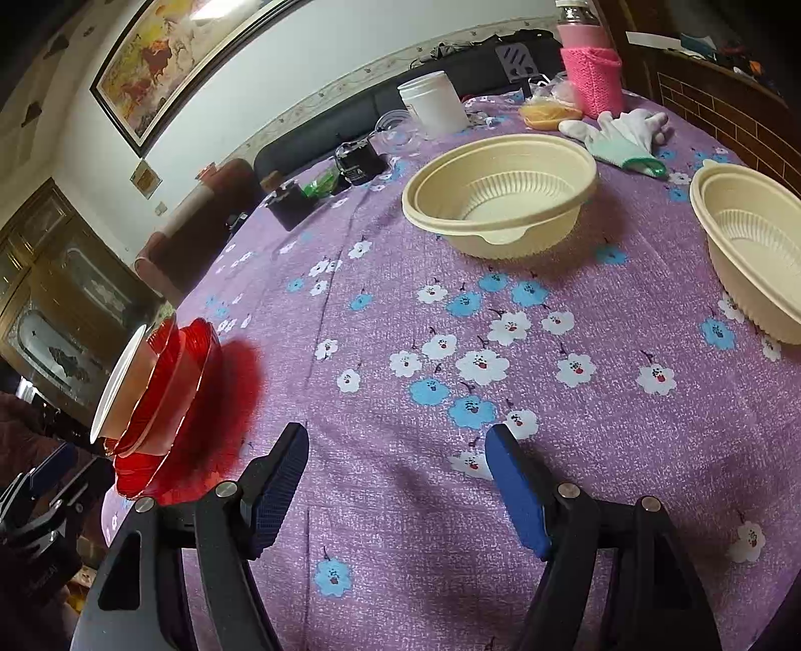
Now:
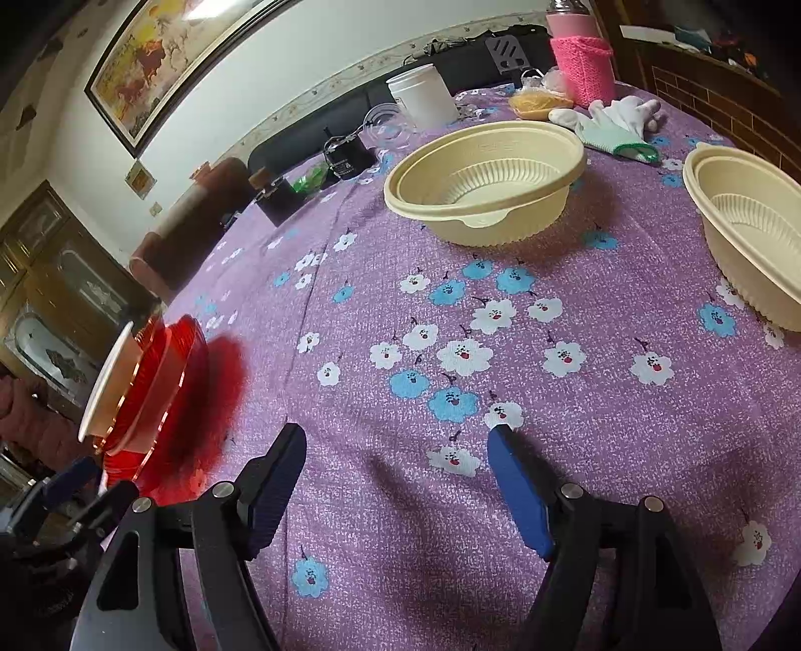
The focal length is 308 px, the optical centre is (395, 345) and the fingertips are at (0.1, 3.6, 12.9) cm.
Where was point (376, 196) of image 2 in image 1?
[390, 204]
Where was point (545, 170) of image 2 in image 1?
[560, 185]
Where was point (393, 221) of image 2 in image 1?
[408, 230]
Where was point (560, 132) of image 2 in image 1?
[574, 148]
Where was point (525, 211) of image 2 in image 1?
[542, 228]
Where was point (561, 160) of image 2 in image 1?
[575, 177]
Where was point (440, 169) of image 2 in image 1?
[455, 180]
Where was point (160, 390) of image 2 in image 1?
[175, 394]
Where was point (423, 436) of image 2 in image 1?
[444, 441]
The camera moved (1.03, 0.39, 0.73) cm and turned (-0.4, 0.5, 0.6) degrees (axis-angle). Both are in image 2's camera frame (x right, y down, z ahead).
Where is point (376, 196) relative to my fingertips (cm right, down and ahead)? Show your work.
Same point in image 1: (390, 204)
Lens distortion: too large to triangulate
Depth by eye ≈ 29.8 cm
Right of the camera ≈ -2.0 cm
Down from the camera ≈ -15.9 cm
Offset = (right, down, depth) - fingertips = (-2.0, -15.9, 29.8) - (0.1, 3.6, 12.9) = (-2.1, -19.5, 16.9) cm
Between the fingers? no
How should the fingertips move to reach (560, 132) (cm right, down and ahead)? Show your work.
Same point in image 1: (574, 148)
Lens distortion: too large to triangulate
Depth by eye ≈ 15.9 cm
Right of the camera ≈ 12.0 cm
Down from the camera ≈ -15.5 cm
Offset = (right, down, depth) - fingertips = (12.0, -15.5, 15.9) - (0.1, 3.6, 12.9) = (11.9, -19.1, 3.0) cm
Between the fingers? no
